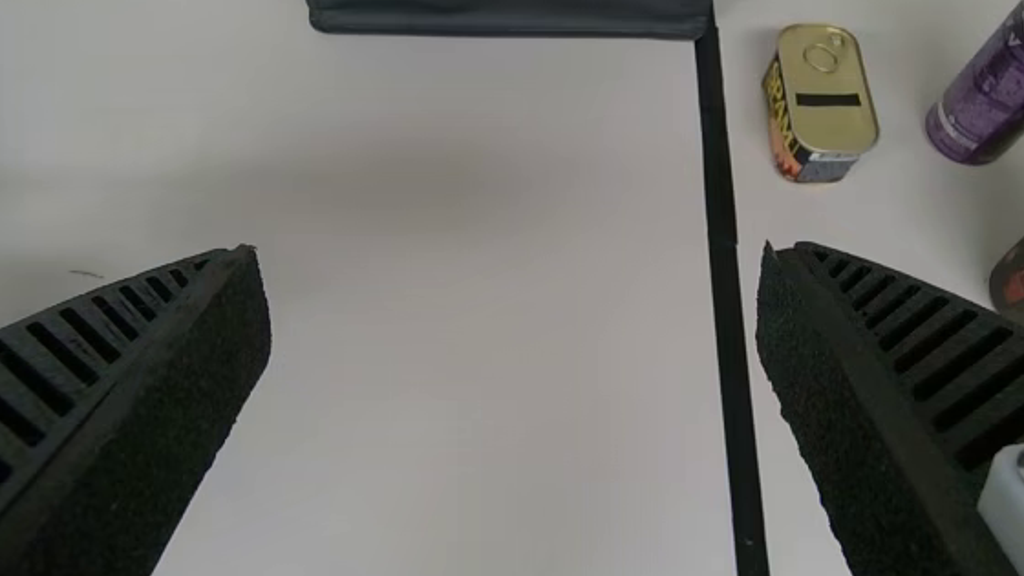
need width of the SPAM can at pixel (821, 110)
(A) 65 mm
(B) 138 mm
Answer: (A) 65 mm
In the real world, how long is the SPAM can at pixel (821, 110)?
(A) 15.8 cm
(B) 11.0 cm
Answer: (B) 11.0 cm
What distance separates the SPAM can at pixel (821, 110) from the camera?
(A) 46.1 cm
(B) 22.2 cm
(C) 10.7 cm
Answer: (A) 46.1 cm
